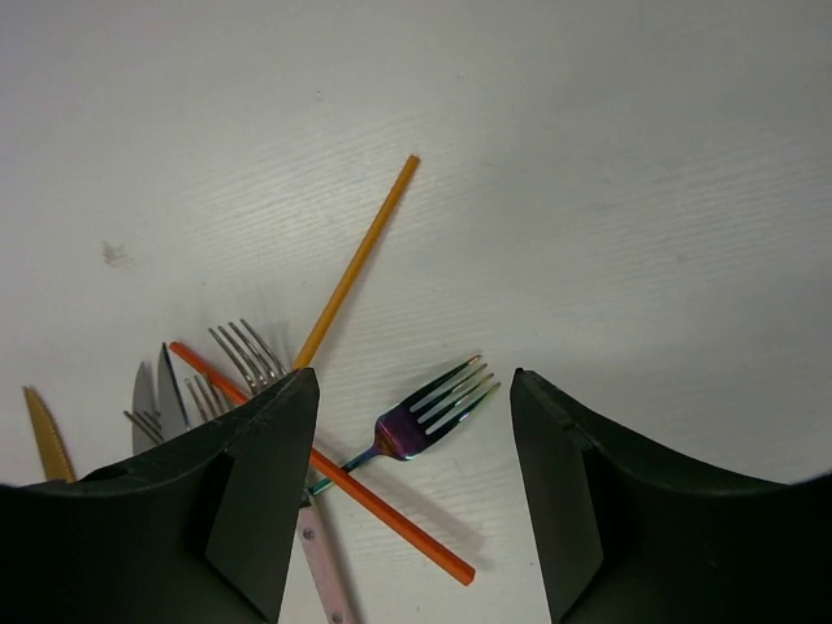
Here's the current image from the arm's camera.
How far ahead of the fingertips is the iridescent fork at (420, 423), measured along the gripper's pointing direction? 2.9 centimeters
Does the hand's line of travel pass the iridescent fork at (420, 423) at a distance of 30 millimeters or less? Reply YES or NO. NO
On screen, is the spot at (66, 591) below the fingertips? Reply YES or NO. YES
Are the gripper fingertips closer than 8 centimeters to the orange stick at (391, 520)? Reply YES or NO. NO
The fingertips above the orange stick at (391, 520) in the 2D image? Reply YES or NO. YES
